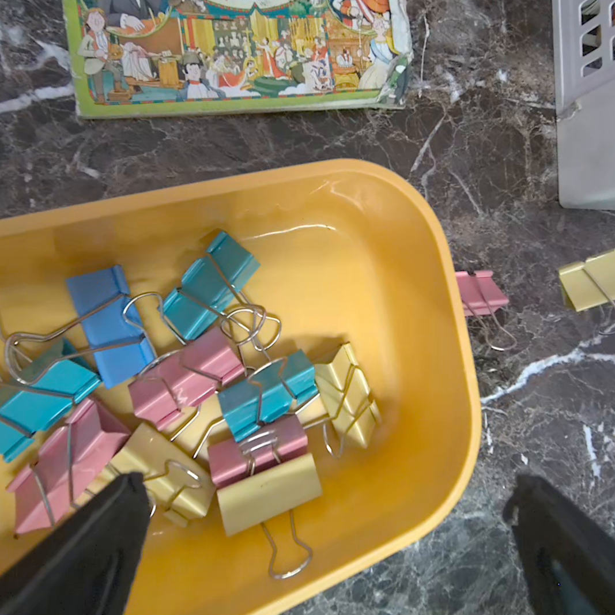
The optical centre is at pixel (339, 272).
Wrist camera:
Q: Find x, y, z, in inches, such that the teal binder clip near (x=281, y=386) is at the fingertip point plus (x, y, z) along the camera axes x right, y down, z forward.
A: (-1.0, 0.2, 4.3)
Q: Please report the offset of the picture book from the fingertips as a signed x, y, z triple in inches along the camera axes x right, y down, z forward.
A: (-2.5, -7.1, 4.5)
